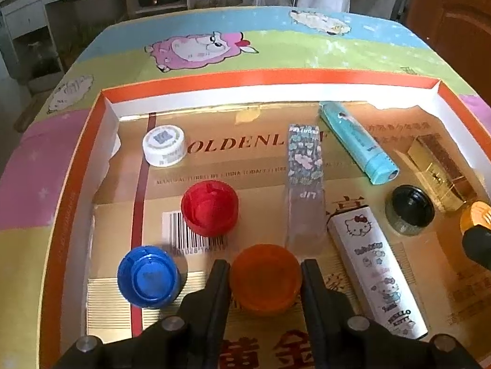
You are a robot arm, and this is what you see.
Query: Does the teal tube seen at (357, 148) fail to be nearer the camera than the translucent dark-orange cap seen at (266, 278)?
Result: Yes
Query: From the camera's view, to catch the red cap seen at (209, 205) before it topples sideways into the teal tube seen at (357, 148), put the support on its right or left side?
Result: Right
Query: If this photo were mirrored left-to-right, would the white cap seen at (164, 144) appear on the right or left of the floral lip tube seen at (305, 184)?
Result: Right
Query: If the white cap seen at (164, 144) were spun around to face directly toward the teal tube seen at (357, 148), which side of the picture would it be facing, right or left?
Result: Right
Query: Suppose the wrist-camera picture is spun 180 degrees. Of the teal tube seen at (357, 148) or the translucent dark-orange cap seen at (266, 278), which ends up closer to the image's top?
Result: The translucent dark-orange cap
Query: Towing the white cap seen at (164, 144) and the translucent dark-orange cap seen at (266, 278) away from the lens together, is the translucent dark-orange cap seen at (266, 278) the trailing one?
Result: Yes
